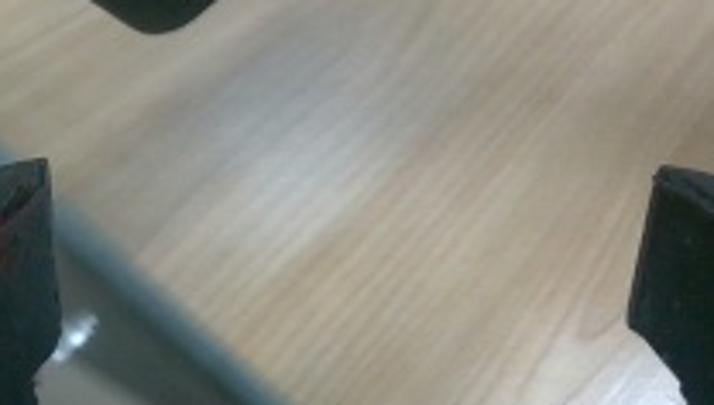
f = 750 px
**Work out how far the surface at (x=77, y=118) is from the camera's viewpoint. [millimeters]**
Close to 254 millimeters.

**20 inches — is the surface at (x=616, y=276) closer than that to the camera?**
yes

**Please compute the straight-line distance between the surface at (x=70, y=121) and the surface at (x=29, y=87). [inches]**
Around 0.9 inches, point to point.

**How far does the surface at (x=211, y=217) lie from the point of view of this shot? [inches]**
The surface at (x=211, y=217) sits about 9.6 inches away.

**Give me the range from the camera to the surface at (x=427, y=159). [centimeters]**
That's 26.6 centimeters.

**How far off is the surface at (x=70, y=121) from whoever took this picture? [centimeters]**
It's 25.4 centimeters away.

